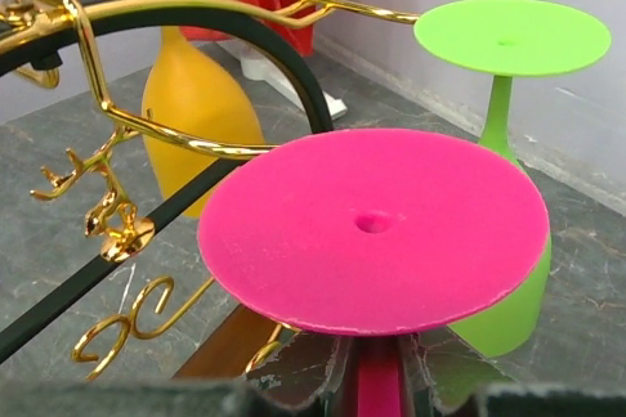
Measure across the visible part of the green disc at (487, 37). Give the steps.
Real span ≈ 7.6 cm
Endpoints: (416, 37), (609, 37)
Apparent span = 609 − 416 = 193 px
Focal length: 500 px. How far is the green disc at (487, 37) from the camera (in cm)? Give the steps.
Depth = focal length × real span ÷ apparent span = 500 × 7.6 ÷ 193 = 19.7 cm
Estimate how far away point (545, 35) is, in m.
0.202
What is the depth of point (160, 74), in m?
0.313
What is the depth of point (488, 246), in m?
0.103
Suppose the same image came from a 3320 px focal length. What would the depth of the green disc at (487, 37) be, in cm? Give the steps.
Depth = focal length × real span ÷ apparent span = 3320 × 7.6 ÷ 193 = 130.7 cm
